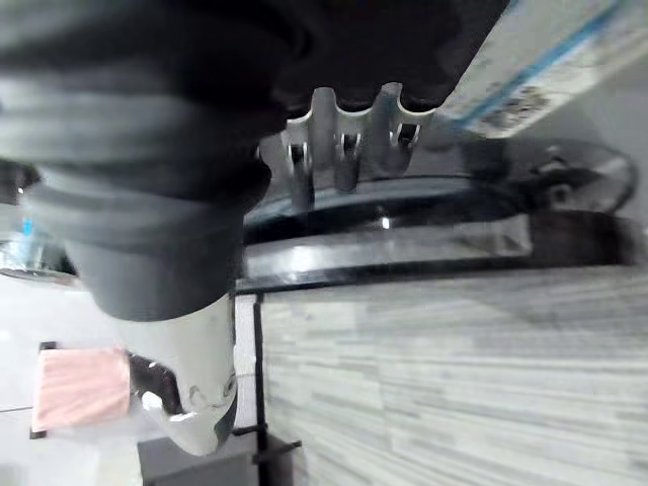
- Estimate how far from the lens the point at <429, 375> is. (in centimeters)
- It's 78.6 cm away.
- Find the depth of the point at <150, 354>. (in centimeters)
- 8.7 cm.
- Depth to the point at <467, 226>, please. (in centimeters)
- Its depth is about 18.3 cm.
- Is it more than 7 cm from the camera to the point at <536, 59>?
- yes
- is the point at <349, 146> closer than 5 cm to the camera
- no
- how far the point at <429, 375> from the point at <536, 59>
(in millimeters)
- About 764 mm apart.
